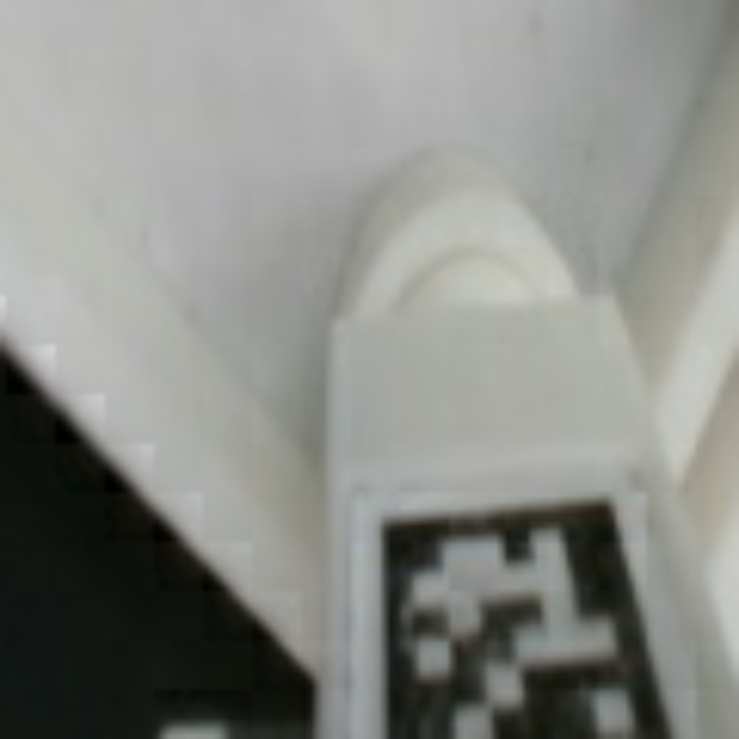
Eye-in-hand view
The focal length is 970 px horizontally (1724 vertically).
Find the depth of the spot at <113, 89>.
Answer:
139 millimeters.
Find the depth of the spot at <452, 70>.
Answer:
141 millimeters.
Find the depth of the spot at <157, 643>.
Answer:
152 millimeters.
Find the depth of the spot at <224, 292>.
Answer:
144 millimeters.
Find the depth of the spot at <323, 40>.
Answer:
139 millimeters.
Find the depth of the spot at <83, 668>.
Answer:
152 millimeters.
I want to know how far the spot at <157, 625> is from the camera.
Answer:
151 millimeters.
